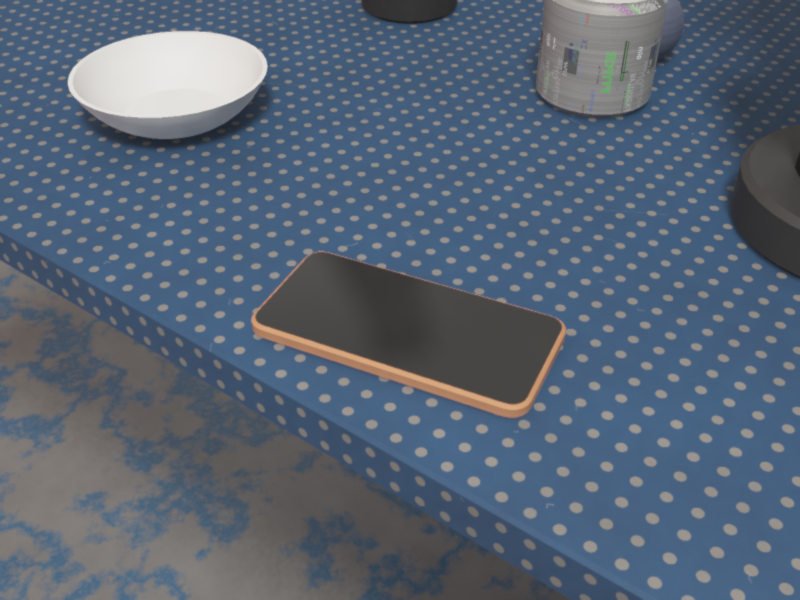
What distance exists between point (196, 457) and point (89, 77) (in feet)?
2.787

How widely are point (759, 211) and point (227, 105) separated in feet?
1.092

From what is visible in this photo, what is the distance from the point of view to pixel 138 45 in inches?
26.95

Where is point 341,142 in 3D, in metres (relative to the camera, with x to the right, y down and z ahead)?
(-0.040, -0.107, 0.635)

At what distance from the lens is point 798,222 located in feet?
1.650

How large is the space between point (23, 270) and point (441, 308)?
10.31 inches

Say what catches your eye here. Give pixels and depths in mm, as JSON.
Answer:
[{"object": "phone", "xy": [414, 332], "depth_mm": 471}]

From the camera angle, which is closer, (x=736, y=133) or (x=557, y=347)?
(x=557, y=347)

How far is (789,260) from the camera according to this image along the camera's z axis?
515 millimetres

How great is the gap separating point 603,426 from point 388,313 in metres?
0.123

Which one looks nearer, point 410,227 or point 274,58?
point 410,227

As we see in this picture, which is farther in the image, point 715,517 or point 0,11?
point 0,11

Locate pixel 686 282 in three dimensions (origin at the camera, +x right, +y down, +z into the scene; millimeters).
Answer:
(158, -10, 516)

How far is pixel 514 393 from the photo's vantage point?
437 millimetres

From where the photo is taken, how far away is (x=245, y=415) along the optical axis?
1469mm

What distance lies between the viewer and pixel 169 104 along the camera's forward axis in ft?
2.195

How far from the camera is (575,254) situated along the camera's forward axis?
0.536 metres

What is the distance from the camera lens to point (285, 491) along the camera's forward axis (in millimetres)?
1352
